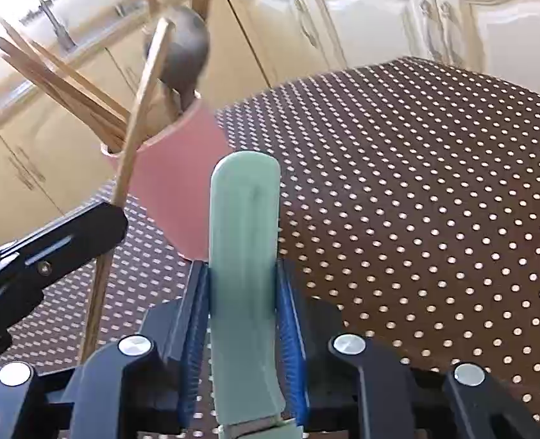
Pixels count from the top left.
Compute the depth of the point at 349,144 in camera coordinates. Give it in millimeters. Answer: 333 mm
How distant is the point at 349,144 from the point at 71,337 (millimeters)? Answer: 290 mm
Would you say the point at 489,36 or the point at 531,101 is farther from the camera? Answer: the point at 489,36
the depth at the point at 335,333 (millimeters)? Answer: 91 mm
